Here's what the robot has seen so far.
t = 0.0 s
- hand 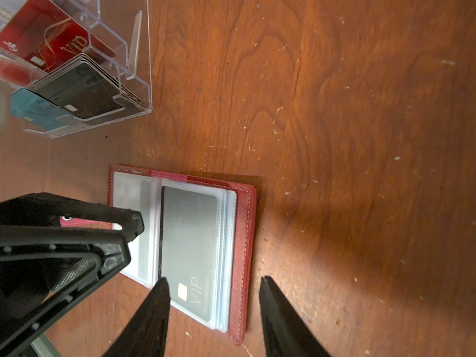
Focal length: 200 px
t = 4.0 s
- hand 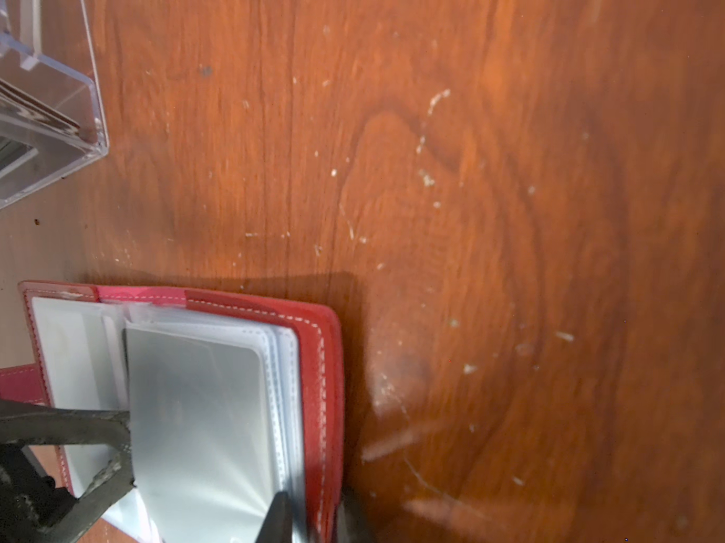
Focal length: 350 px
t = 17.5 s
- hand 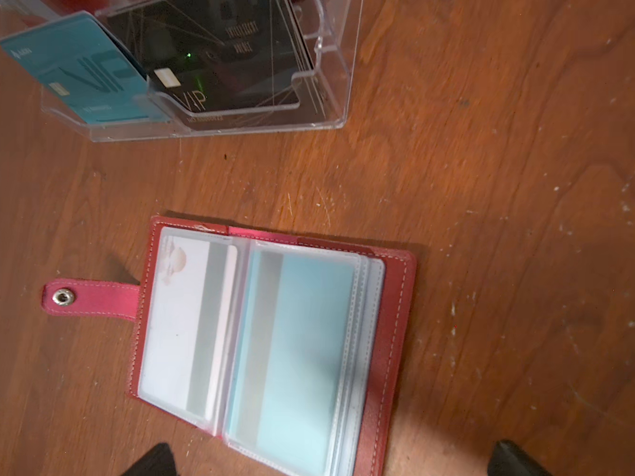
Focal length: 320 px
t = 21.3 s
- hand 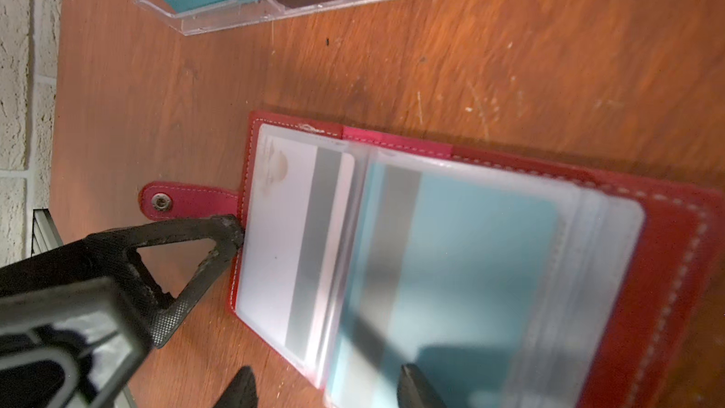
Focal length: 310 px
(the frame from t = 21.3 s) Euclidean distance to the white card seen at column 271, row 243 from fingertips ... 65 mm
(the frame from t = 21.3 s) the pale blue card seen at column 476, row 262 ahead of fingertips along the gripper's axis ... 9 mm
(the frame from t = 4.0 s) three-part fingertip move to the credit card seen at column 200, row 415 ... Left: 31 mm, up: 16 mm and forward: 17 mm
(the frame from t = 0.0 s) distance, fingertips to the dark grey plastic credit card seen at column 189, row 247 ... 62 mm
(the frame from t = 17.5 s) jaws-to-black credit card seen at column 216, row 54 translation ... Left: 48 mm, up: 106 mm and forward: 105 mm
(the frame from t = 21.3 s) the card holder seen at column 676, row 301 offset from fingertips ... Right: 80 mm, up: 38 mm and back: 9 mm
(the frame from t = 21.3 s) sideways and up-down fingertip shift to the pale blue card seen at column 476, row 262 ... Right: 43 mm and up: 35 mm
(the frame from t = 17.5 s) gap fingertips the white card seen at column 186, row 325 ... 114 mm
